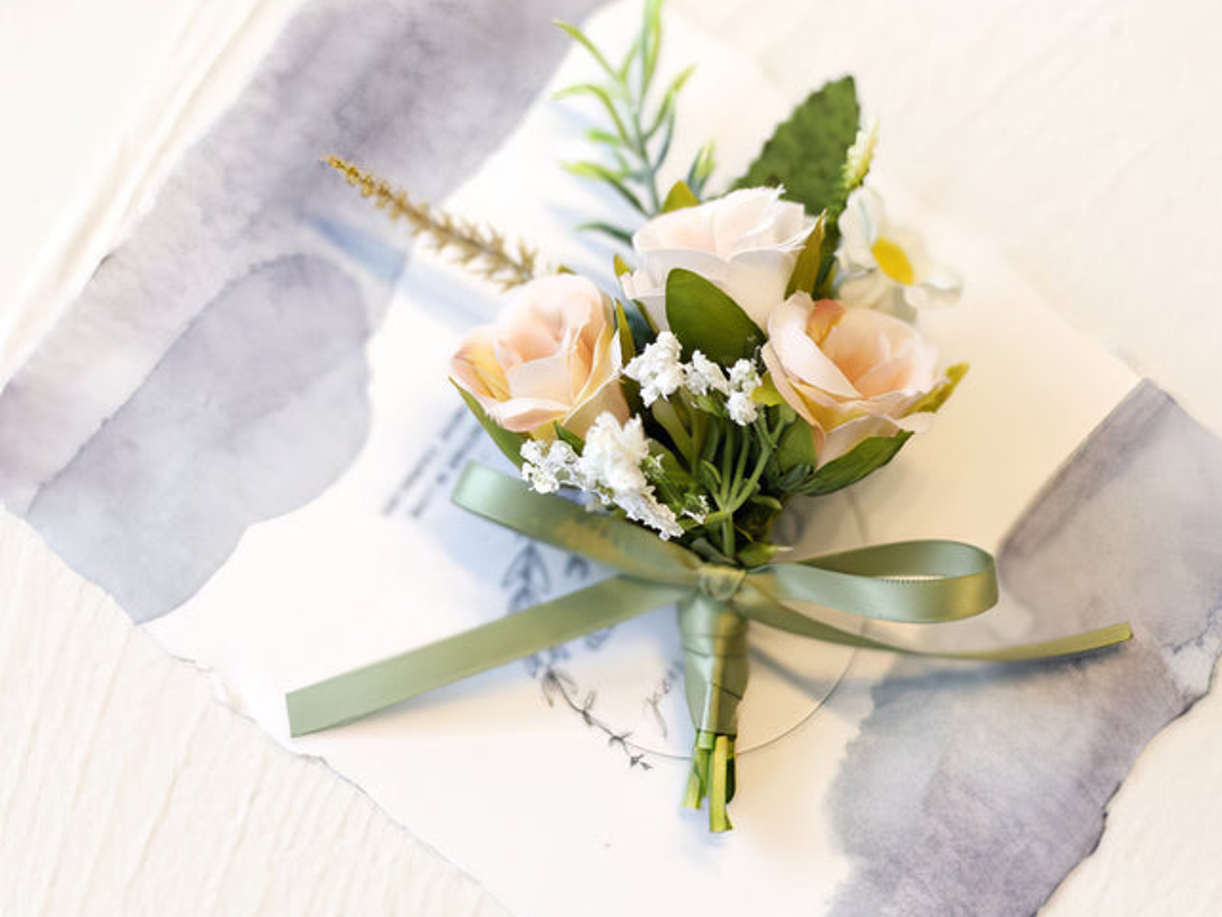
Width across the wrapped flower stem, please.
0.9 centimetres wide.

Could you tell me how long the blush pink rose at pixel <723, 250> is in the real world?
That's around 2.8 centimetres.

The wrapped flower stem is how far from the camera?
Its depth is about 31.3 centimetres.

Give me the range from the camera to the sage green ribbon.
31.7 centimetres, roughly.

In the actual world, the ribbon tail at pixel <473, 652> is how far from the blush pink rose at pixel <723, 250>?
Just about 7.6 centimetres.

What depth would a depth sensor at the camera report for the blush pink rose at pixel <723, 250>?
Depth: 29.3 centimetres.

